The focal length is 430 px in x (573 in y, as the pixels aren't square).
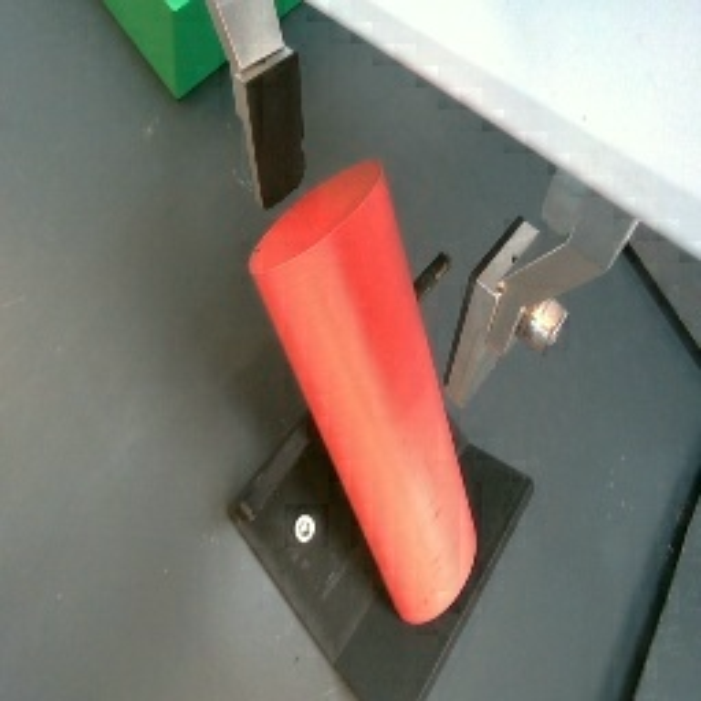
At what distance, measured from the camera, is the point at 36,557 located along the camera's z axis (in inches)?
7.21

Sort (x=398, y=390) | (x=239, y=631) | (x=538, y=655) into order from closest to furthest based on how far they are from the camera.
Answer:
1. (x=398, y=390)
2. (x=239, y=631)
3. (x=538, y=655)

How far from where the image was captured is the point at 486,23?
6.6cm

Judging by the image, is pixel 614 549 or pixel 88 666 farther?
pixel 614 549

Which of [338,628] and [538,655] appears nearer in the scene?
[338,628]

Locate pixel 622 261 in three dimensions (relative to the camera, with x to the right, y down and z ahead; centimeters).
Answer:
(22.9, -5.4, 34.5)

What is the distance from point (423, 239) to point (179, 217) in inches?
6.00

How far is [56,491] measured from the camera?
0.625 ft

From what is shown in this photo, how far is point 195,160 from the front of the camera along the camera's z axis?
246mm

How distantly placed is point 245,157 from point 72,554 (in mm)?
180

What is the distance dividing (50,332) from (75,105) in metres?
0.10

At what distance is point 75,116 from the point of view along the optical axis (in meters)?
0.23

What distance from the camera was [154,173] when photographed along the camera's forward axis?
0.24 m

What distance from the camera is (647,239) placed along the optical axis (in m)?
0.34

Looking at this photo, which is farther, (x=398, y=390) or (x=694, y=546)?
(x=694, y=546)

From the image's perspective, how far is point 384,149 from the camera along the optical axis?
0.29m

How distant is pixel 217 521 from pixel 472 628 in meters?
0.15

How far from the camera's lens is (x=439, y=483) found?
0.588ft

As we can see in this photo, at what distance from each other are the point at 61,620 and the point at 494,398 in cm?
24.7

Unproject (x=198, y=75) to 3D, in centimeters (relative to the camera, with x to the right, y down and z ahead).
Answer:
(-8.5, -12.2, 25.0)

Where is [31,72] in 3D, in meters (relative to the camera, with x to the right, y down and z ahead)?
(-0.167, -0.112, 0.227)

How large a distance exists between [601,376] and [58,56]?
0.38 m

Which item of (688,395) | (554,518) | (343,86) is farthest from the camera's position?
(688,395)
